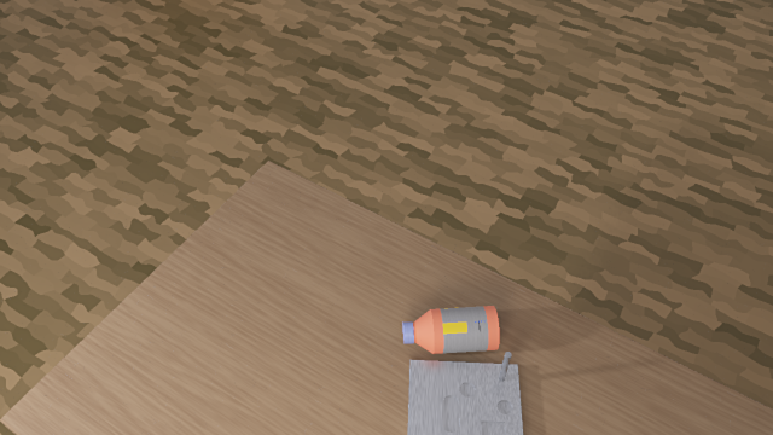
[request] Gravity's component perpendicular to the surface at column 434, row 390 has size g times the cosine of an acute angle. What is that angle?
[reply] 0°.
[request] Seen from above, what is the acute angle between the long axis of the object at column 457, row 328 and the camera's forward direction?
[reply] 86°.
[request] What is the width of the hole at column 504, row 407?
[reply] 2cm.
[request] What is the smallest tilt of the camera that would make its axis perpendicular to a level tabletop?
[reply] 40°.
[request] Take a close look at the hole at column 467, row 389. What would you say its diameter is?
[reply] 2cm.
